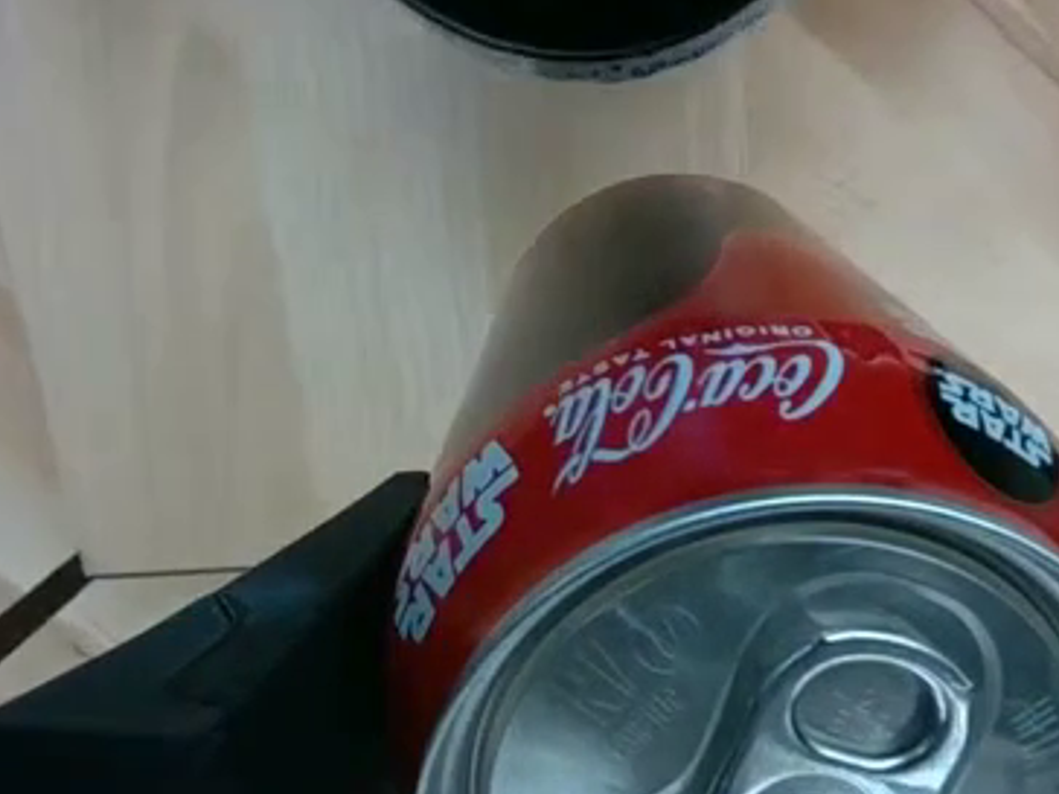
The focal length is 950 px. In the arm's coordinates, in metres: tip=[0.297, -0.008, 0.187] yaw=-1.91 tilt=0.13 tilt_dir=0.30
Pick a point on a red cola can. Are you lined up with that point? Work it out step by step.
Red cola can: pixel (775, 679)
Where the gripper would land: (761, 528)
Offset right in the image: about 0.001 m
Offset up in the image: about 0.007 m (as if seen from straight overhead; perspective puts the point's pixel below the landing spot)
Image right, in the arm's axes = (cos(yaw), sin(yaw)) = (cos(-1.91), sin(-1.91)) = (-0.333, -0.943)
Image up, in the arm's axes = (-sin(yaw), cos(yaw)) = (0.943, -0.333)
Move = offset right * image right + offset up * image up = 0.001 * (-0.333, -0.943) + 0.007 * (0.943, -0.333) = (0.006, -0.003) m
New position = tip + move = (0.297, -0.008) + (0.006, -0.003) = (0.303, -0.011) m
Length of the move = sqrt(0.006^2 + (-0.003)^2) = 0.007 m
Lined up (within 0.02 m)? 0.007 < 0.02, so yes
